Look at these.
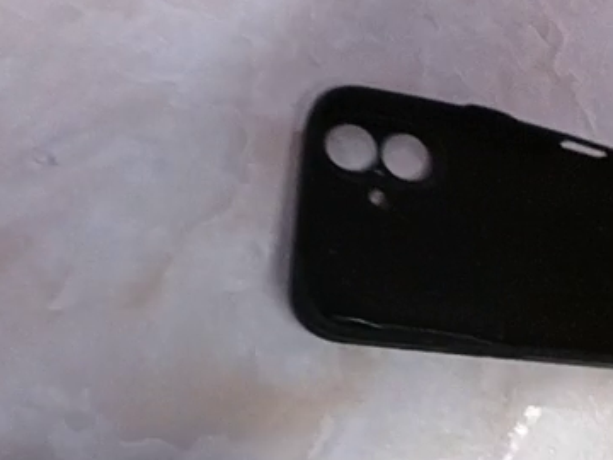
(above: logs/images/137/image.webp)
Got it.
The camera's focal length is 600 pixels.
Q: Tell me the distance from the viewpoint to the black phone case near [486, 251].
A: 177 mm or so.
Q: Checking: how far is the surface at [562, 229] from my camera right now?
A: It's roughly 186 mm from the lens.
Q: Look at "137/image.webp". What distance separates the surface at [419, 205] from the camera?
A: Estimated at 178 mm.
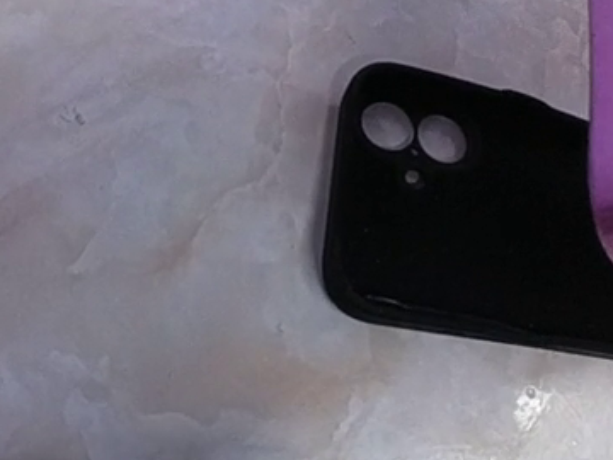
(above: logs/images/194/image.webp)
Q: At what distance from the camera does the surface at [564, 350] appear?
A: 167 mm from the camera.
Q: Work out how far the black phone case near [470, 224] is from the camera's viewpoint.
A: The camera is 170 mm from the black phone case near [470, 224].
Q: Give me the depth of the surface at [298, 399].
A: Approximately 147 mm.
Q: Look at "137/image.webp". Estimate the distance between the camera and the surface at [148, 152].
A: 169 mm or so.
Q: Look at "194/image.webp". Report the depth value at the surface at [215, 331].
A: 147 mm.
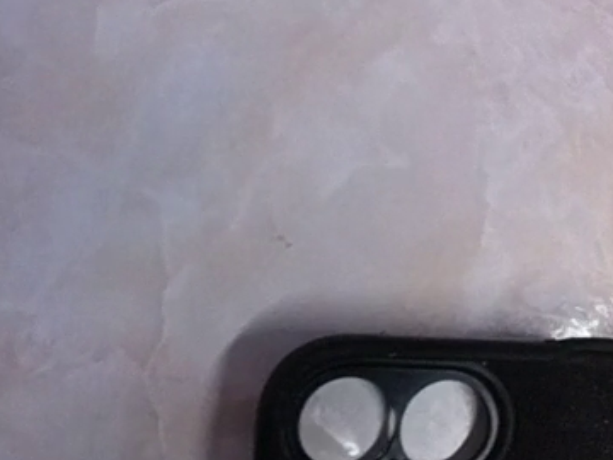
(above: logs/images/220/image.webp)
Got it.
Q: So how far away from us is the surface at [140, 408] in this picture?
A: Maybe 94 mm.
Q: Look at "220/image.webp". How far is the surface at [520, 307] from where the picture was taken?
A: The depth is 107 mm.
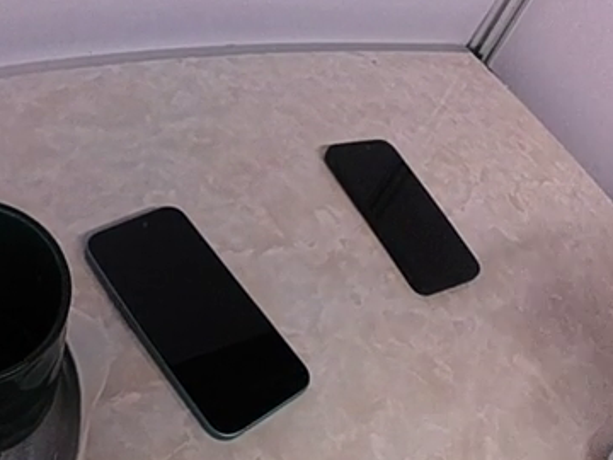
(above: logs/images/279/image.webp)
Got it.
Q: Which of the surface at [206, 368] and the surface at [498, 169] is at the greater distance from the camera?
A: The surface at [498, 169] is deeper.
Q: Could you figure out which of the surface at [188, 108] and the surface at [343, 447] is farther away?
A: The surface at [188, 108] is more distant.
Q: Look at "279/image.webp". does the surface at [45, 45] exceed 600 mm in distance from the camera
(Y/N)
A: N
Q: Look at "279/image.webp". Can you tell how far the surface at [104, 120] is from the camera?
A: The depth is 431 mm.
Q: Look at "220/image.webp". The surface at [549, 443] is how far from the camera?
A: Close to 102 mm.
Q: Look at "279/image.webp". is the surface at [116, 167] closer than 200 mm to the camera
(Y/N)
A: N
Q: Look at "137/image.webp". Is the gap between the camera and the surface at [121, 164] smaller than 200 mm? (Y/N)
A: Y
